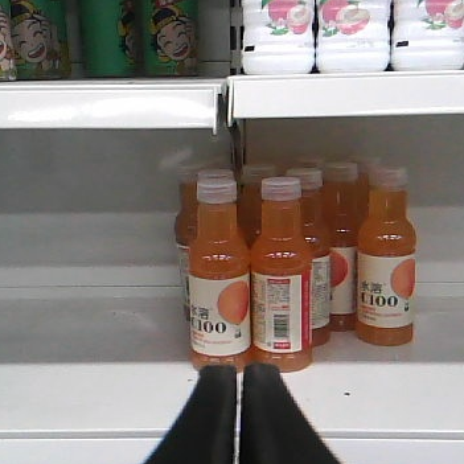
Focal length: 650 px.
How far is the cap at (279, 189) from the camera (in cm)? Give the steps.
Actual size ≈ 3.8 cm
Edge pixels: (262, 189), (300, 189)
Size in pixels = 300 − 262 = 38 px
Depth = focal length × actual size ÷ size in pixels = 650 × 3.8 ÷ 38 = 65.0 cm
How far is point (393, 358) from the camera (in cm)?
69.6
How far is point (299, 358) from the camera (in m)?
0.670
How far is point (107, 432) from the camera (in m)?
0.575
